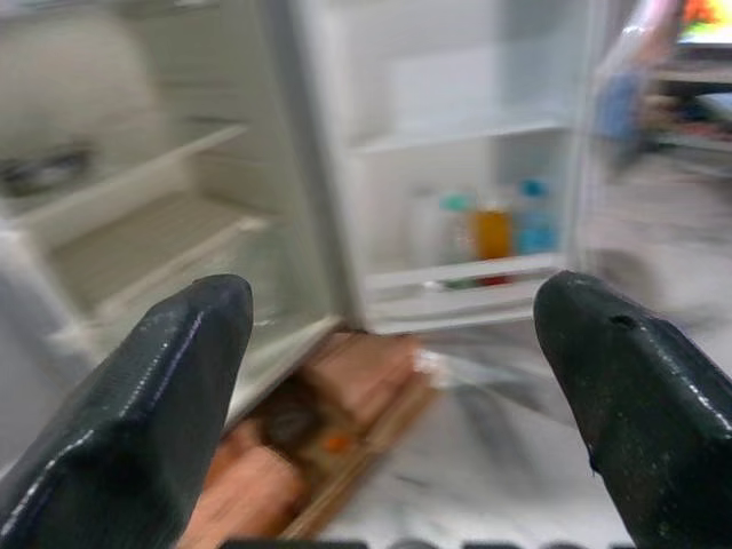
Say how far the point at (701, 380) is from the point at (320, 321). Report lengths in cm. 89.7 centimeters.
What's the z-distance of the point at (320, 321) from the camera? Report lengths in cm. 94.3 centimeters.
Is the point at (595, 410) nearer to the point the photo was taken from than the point at (398, 448)? Yep.
The point at (308, 76) nearer to the lens than the point at (701, 380)? Nope.
Checking: how far is the point at (595, 410) from the point at (128, 358)? Report lengths in cm. 7.4 centimeters.
From this vantage point, how far off is the point at (379, 364)? Report lengths in cm. 90.2 centimeters.
need distance the point at (379, 364) to the point at (308, 76)
Report lengths in cm. 52.6 centimeters.
i need the depth for the point at (128, 358)
Report lengths in cm. 6.4 centimeters.
